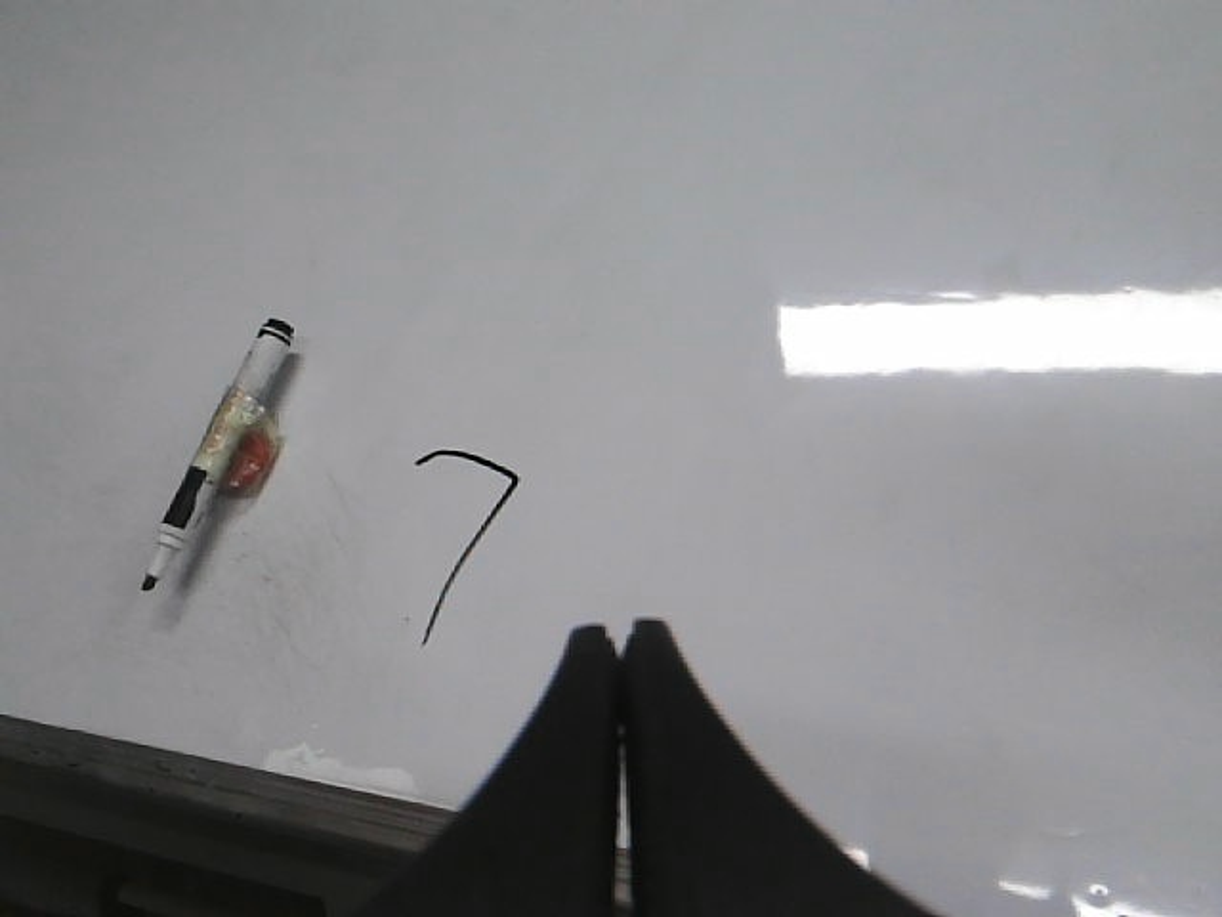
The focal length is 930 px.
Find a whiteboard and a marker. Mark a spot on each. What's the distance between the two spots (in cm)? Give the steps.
Whiteboard: at (531, 224), depth ≈ 45.6 cm
Marker: at (239, 409), depth ≈ 44.0 cm
Offset across the image ≈ 16.3 cm
Depth offset = 45.6 − 44.0 = 1.6 cm
Straight-line distance = √(offset across the image² + depth offset²) = √(16.3² + 1.6²) = 16.4 cm
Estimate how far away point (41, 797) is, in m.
0.47
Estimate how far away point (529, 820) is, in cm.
7.3
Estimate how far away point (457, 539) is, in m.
0.40
